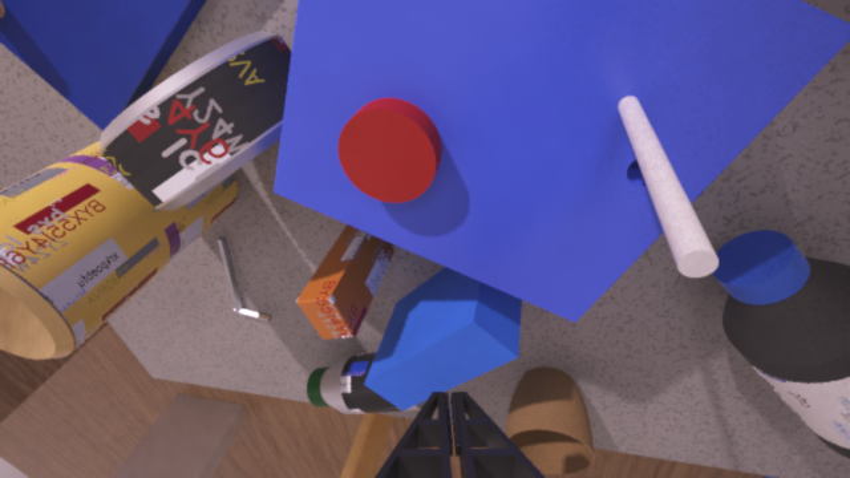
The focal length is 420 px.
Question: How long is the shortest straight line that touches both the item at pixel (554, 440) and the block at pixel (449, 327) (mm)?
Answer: approximately 64 mm

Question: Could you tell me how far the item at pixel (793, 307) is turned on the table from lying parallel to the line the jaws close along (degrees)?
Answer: approximately 42°

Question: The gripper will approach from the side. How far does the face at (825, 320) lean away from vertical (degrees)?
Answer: approximately 51°

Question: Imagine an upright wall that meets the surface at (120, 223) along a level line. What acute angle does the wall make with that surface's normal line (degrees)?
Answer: approximately 90°

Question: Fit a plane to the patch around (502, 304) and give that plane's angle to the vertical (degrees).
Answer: approximately 0°

